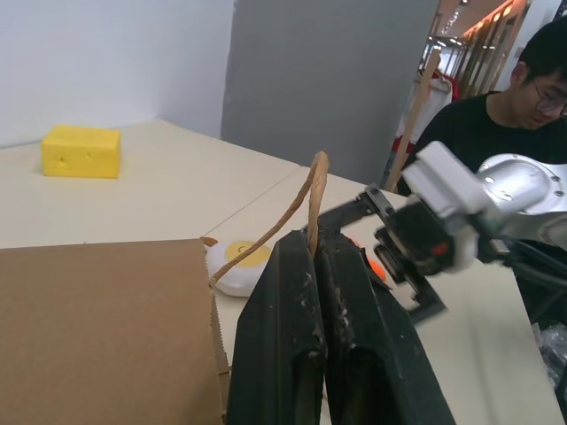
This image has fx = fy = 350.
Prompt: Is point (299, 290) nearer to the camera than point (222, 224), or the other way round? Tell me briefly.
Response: It looks like point (299, 290) is nearer.

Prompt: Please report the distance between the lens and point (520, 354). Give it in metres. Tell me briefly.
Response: Estimated at 0.354 m.

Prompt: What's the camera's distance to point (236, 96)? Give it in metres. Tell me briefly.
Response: It's about 0.961 m away.

